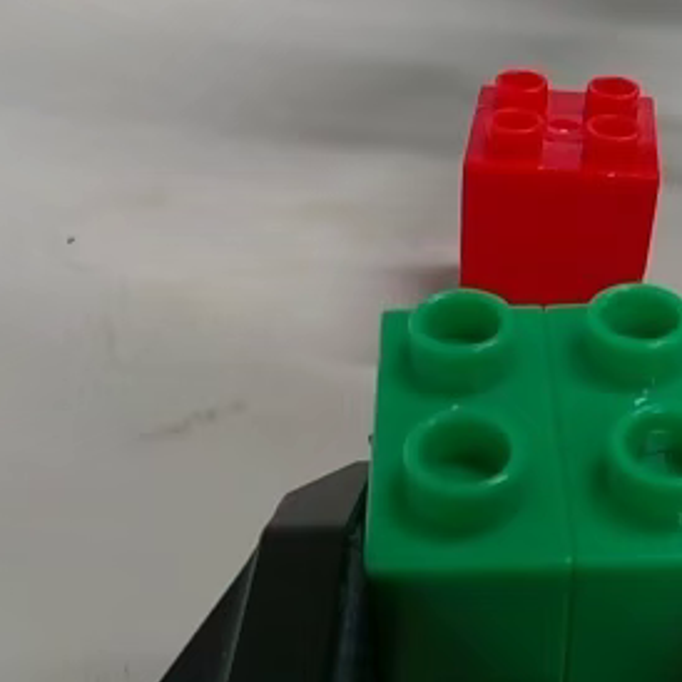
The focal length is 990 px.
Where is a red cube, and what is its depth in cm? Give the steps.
Location: (561, 165)
Edge pixels: (463, 183), (657, 194)
Size in the image = √((657 − 463)² + (194 − 183)²) = 194 px
Physical size ≈ 3.1 cm
Depth = focal length × physical size ÷ size in the image = 990 × 3.1 ÷ 194 = 15.8 cm
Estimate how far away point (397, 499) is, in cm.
7.7
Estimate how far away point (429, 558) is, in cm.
7.2
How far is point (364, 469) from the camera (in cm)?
8.8
